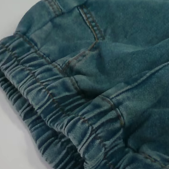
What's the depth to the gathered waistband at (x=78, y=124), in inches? 8.2 inches
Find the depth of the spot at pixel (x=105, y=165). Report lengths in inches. 7.9 inches
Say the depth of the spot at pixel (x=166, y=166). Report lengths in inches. 7.8 inches
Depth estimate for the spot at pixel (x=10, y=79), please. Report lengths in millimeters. 255 millimeters
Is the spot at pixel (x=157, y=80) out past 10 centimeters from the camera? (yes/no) yes
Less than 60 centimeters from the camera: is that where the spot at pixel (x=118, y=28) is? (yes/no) yes
